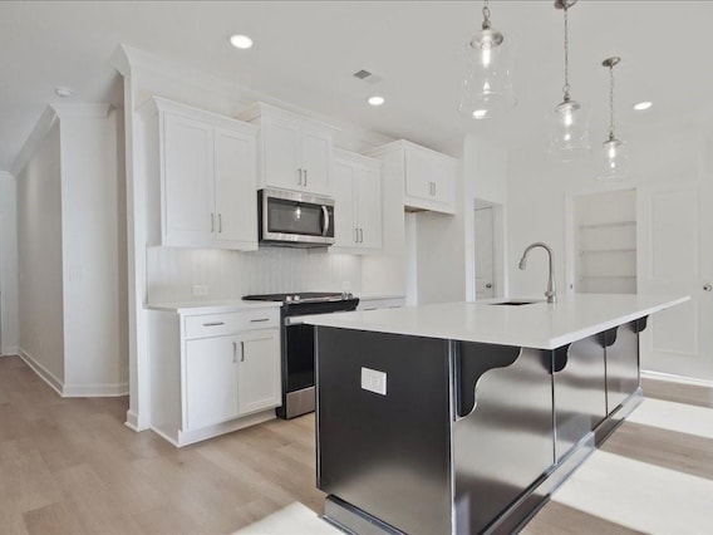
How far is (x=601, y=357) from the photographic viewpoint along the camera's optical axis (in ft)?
9.31

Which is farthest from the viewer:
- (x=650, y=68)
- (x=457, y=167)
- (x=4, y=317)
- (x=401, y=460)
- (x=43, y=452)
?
(x=4, y=317)

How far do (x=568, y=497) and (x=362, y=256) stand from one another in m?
3.26

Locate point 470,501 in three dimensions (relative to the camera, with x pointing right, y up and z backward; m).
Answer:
(0.43, -0.88, -1.57)

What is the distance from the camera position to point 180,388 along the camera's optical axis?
8.90 ft

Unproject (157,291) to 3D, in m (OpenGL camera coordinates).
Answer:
(-1.52, -0.19, -3.22)

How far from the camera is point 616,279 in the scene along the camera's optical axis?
19.4ft

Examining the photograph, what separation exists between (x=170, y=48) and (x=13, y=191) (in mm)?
5019

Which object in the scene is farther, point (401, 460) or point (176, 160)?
point (176, 160)

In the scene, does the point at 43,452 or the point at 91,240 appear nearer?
the point at 43,452

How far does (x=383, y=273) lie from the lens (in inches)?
196

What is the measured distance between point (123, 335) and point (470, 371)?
3.73 m

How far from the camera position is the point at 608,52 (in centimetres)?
304

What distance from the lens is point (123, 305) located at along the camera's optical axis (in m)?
4.09

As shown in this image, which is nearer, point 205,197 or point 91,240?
point 205,197

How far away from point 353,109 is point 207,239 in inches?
78.9

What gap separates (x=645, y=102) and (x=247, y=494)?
15.4ft

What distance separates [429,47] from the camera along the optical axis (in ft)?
9.74

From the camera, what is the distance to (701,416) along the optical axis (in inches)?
123

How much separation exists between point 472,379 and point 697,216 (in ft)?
14.3

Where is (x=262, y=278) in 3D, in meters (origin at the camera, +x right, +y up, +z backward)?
(-0.86, -0.10, -3.87)

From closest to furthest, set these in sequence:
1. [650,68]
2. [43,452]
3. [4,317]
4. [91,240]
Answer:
[43,452] < [650,68] < [91,240] < [4,317]

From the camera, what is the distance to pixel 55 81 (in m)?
3.42
